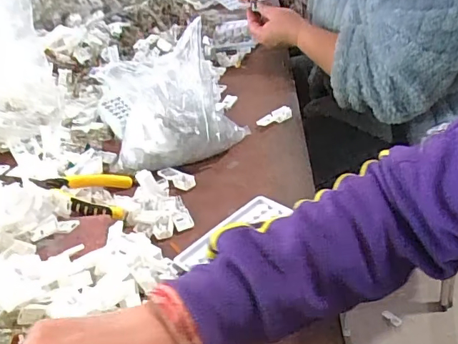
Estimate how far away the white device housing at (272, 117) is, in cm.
68.2
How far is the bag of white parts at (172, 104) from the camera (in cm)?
59.0
